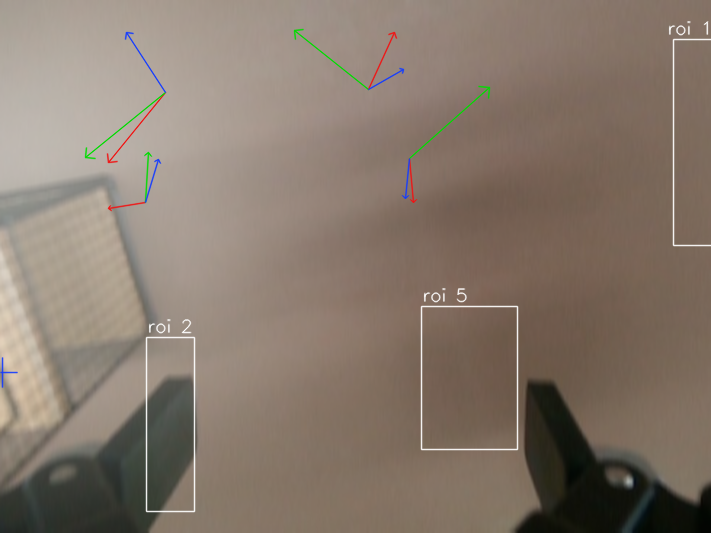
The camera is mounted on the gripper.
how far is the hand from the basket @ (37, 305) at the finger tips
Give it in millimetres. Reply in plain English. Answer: Measured at the fingertips, my distance to the basket @ (37, 305) is 376 millimeters.
